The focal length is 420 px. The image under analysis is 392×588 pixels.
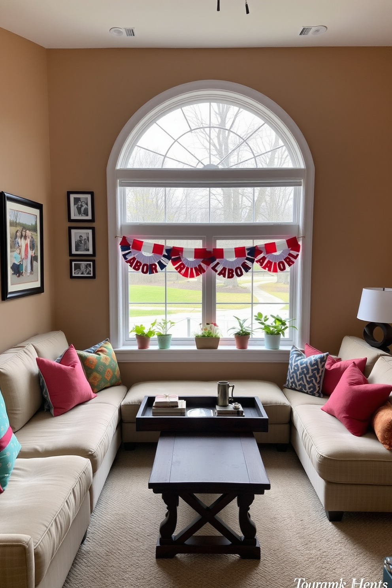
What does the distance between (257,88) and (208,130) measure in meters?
0.55

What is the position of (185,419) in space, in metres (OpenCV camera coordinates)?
(-0.07, 0.78, 2.62)

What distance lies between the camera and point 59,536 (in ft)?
5.90

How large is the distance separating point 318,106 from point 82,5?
6.67 feet

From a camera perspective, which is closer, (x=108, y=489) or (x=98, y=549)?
(x=98, y=549)

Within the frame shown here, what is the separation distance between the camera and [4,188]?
3.04 metres

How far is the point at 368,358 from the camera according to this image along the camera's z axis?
319cm

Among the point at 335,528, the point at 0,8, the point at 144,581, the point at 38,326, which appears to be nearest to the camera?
the point at 144,581

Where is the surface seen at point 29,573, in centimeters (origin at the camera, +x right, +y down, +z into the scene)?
(-62, 104, 156)

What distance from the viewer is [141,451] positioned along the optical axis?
335cm

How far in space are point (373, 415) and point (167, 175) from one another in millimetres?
2567

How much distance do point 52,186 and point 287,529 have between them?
3.23 metres

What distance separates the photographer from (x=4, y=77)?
10.1 feet

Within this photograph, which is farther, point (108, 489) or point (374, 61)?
point (374, 61)

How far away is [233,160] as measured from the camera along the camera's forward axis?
388cm

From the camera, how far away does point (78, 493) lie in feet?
6.79

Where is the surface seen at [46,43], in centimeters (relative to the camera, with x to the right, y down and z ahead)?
(-125, -209, 352)

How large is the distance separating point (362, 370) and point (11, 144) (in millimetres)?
3120

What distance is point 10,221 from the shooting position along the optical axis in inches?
121

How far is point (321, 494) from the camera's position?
2531 mm

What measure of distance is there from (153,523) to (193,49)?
144 inches

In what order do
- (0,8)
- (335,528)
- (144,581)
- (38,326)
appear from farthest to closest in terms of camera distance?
(38,326) → (0,8) → (335,528) → (144,581)

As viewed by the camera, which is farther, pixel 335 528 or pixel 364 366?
pixel 364 366
